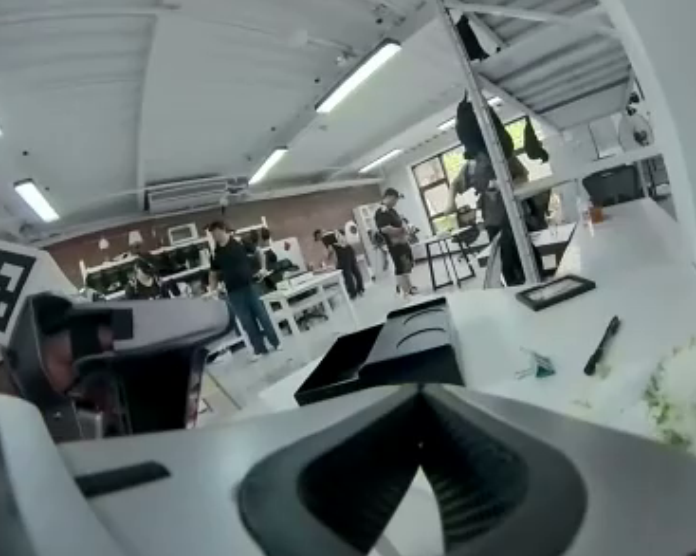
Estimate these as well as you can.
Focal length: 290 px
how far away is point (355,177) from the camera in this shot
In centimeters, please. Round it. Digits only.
571
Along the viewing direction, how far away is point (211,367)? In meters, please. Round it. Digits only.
4.17
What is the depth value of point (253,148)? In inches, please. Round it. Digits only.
165
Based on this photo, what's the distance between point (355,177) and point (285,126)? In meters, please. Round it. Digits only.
2.21
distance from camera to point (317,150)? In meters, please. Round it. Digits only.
4.94
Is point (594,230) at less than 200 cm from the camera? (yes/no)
yes
